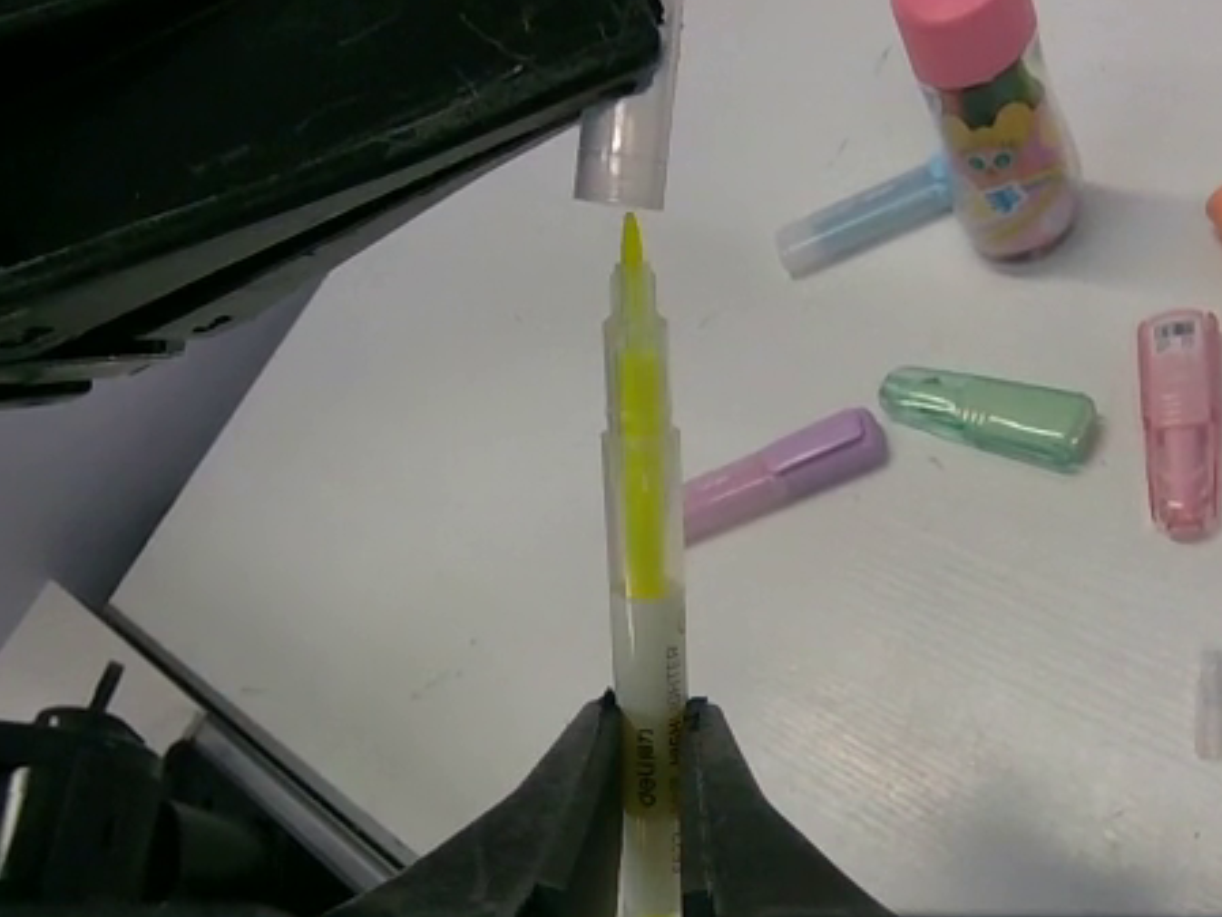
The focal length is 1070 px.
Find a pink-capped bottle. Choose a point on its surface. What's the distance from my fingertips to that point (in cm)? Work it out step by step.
Where the fingertips would meet: at (651, 733), depth: about 14.9 cm
Pink-capped bottle: at (962, 4), depth: about 33.2 cm
Forward = object depth - fingertip depth = 33.2 - 14.9 = 18.3 cm
Right of the fingertips: about 9.0 cm
Down from the fingertips: about -20.5 cm
Total distance = sqrt(forward^2 + right^2 + down^2) = sqrt(18.3^2 + 9.0^2 + (-20.5)^2) = 28.9 cm
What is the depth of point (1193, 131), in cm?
41.8
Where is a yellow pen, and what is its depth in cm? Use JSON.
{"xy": [643, 442], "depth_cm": 13.3}
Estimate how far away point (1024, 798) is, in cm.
34.6
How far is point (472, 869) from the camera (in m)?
0.09
